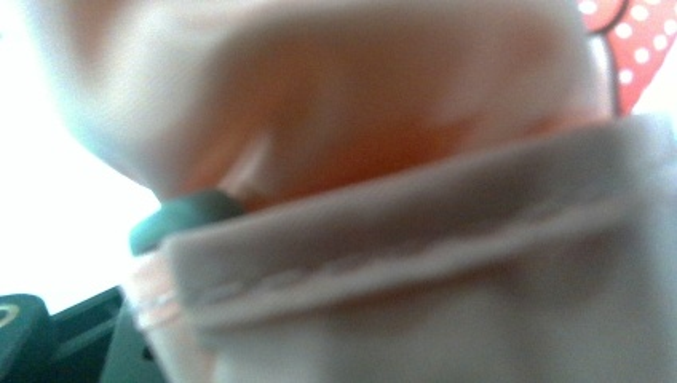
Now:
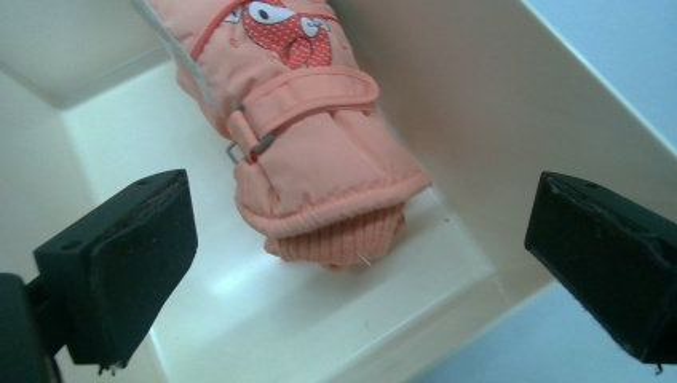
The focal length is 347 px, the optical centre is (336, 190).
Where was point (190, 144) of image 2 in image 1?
out of view
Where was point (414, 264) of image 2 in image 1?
out of view
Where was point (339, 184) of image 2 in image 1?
out of view
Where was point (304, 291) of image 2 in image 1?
out of view
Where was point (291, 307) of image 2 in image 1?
out of view
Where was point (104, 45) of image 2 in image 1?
out of view
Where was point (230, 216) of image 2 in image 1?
out of view
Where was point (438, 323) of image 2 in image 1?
out of view
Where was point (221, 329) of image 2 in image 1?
out of view
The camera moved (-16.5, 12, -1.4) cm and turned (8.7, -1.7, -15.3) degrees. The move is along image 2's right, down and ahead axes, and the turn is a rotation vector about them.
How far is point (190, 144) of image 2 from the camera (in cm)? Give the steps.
Match in image 1: out of view, so can't triangulate
Estimated depth ≈ 24.9 cm
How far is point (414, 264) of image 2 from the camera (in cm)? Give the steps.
Match in image 1: out of view, so can't triangulate
Estimated depth ≈ 22.1 cm
